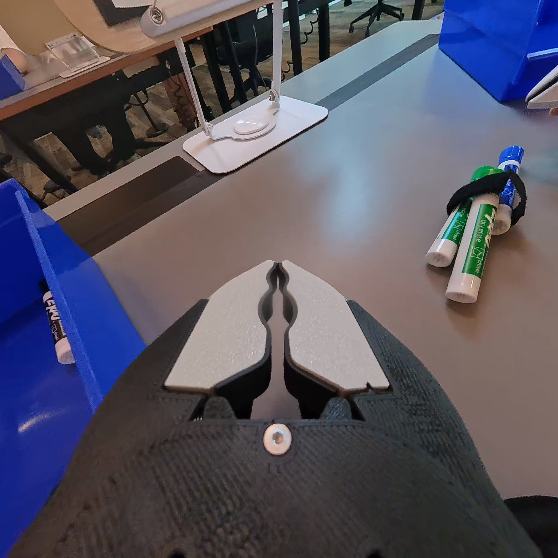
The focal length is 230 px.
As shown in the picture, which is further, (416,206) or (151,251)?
(151,251)

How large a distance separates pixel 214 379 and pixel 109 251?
12.14 inches

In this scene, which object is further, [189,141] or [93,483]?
[189,141]

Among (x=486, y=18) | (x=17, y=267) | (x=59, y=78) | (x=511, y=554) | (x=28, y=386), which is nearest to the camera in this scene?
(x=511, y=554)

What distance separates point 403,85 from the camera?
1.308 ft

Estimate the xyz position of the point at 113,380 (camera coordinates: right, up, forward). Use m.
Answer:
(-0.071, -0.043, 0.100)

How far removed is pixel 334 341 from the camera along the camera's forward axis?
3.07 inches

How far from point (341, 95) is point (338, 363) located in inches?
19.93

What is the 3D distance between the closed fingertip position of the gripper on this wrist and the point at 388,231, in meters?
0.14

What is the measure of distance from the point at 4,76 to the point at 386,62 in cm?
156.2

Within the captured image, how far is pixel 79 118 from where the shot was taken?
47.15 inches

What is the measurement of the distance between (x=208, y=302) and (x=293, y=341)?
0.126 feet

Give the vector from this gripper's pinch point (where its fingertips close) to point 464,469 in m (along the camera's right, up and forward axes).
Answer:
(0.039, -0.049, -0.095)

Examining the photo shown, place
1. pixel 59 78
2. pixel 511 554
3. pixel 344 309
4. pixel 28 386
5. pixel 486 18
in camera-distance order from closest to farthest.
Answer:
pixel 511 554 → pixel 344 309 → pixel 28 386 → pixel 486 18 → pixel 59 78

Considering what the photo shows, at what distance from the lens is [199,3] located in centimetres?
23.8

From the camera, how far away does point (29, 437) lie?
17.9 centimetres

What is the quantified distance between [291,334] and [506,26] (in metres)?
0.47

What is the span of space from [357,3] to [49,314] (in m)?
5.85

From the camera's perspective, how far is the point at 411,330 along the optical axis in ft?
0.57

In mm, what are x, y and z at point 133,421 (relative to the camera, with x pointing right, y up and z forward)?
(-35, -34, 56)

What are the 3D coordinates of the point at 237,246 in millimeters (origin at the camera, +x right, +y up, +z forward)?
(-46, 35, 258)

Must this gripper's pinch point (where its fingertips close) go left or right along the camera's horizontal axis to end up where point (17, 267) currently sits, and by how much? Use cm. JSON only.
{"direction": "left", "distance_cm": 26.6}

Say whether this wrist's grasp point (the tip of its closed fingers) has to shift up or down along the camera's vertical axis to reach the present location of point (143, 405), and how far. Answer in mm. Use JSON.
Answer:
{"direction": "down", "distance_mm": 41}

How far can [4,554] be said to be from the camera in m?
0.14

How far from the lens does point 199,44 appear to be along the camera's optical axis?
130.65 inches

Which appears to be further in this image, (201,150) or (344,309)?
(201,150)

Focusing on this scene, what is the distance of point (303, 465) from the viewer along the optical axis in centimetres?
4.6
